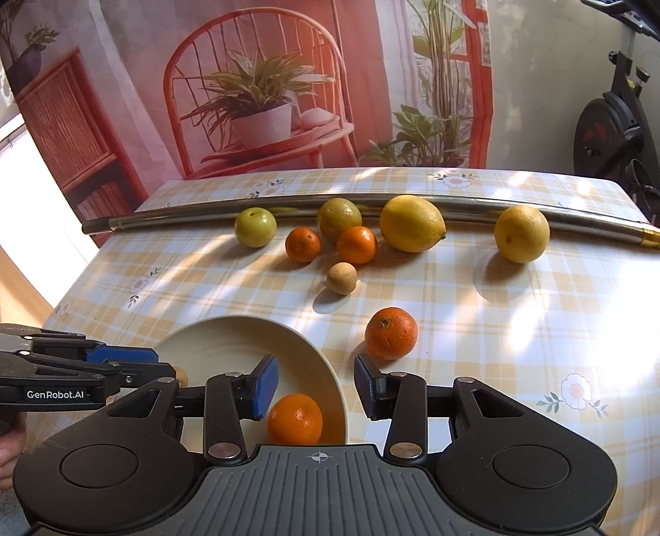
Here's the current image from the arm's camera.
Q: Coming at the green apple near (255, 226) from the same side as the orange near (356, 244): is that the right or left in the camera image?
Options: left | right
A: right
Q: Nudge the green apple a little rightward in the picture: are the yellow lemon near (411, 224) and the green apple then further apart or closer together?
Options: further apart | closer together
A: closer together
